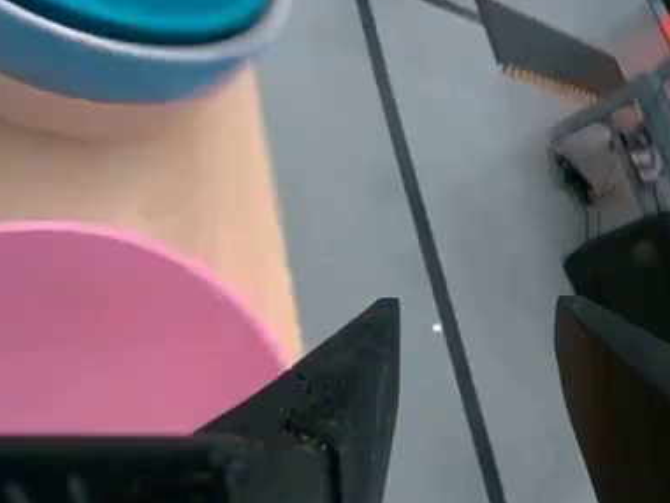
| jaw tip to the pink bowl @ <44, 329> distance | 0.151 metres. |
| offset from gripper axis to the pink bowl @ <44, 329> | Left 0.132 metres / down 0.040 metres. |
